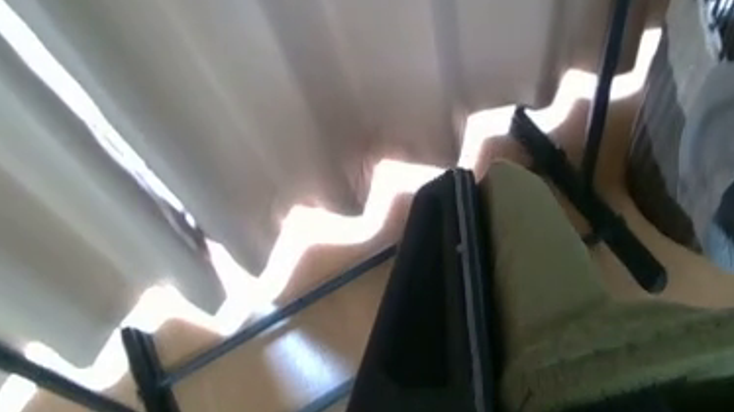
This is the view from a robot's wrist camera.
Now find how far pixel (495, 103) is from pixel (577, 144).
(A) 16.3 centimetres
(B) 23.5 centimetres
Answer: (A)
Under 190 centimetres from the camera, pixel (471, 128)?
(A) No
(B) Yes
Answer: (B)
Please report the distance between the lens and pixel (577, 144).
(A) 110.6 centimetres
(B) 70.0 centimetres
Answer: (A)
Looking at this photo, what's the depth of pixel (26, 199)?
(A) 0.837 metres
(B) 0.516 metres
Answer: (A)
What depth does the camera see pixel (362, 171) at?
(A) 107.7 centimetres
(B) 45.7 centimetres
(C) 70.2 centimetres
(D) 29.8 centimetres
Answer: (A)
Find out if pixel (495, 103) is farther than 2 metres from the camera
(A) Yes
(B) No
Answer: (B)
